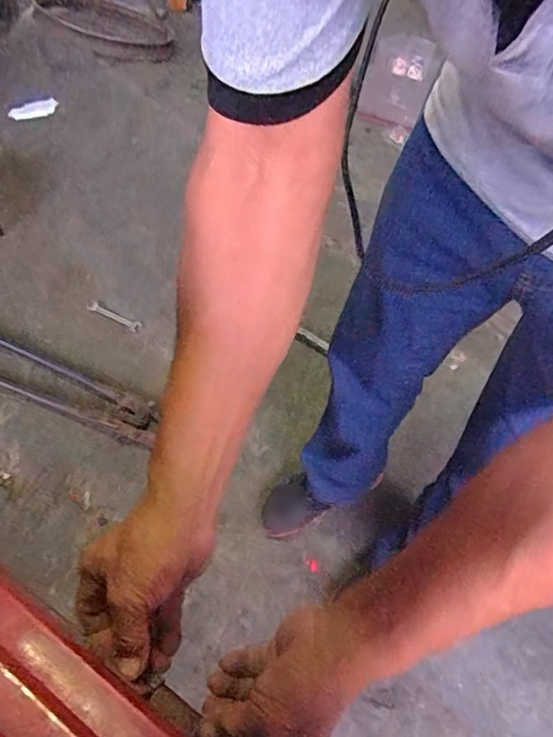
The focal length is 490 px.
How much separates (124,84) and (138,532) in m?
1.818

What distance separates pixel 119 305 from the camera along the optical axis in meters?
1.336

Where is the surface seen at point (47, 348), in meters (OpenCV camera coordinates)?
(-0.567, -0.043, 1.221)

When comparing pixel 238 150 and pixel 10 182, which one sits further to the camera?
pixel 10 182

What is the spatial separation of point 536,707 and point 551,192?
0.844 metres

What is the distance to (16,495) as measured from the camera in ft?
3.285

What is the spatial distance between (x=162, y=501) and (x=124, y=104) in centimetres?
175.1

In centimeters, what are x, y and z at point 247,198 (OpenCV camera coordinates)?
(-1.8, -9.7, 30.7)

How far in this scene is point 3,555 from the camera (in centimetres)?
90.6

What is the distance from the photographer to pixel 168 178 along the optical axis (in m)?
1.570

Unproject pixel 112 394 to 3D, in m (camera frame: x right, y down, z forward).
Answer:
(-0.388, 0.067, 1.155)

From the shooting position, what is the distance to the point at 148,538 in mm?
294

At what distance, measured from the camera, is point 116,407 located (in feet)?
3.726

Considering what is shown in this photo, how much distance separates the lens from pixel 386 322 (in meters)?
0.615

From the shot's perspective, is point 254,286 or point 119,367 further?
point 119,367

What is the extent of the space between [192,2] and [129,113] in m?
0.855

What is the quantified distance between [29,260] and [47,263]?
5.1 cm

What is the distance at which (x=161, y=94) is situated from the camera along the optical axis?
171.1 centimetres

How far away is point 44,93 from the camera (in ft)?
5.851

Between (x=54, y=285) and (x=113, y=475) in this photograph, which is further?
(x=54, y=285)

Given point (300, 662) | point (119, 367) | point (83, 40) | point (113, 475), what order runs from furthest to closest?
1. point (83, 40)
2. point (119, 367)
3. point (113, 475)
4. point (300, 662)

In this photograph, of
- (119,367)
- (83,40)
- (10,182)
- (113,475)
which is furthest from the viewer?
(83,40)

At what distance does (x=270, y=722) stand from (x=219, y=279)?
0.267 meters
